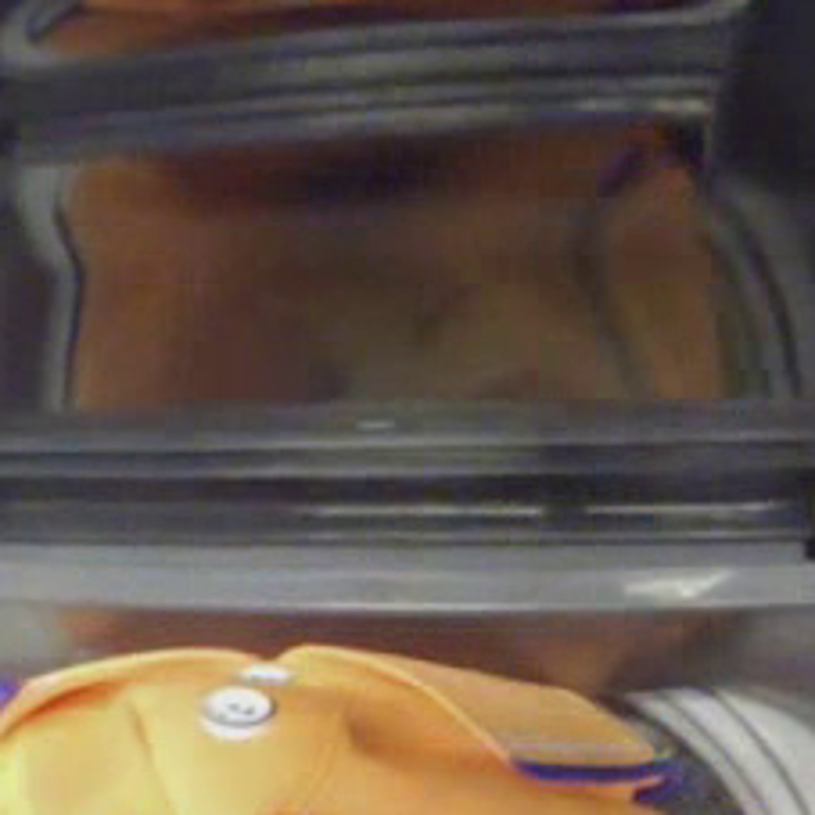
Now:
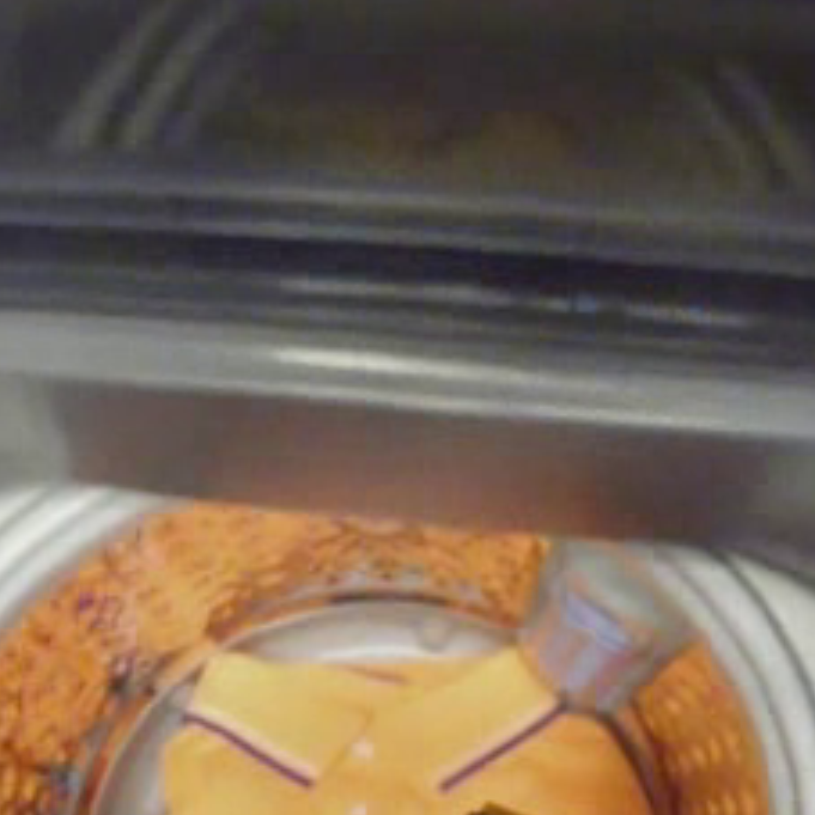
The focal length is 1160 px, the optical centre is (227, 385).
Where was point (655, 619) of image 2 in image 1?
[655, 758]
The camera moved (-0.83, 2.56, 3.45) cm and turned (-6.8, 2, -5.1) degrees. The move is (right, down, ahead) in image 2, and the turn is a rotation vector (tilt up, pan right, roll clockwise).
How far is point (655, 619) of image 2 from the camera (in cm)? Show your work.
Same point in image 1: (655, 758)
Lens distortion: too large to triangulate
Depth ≈ 27.1 cm
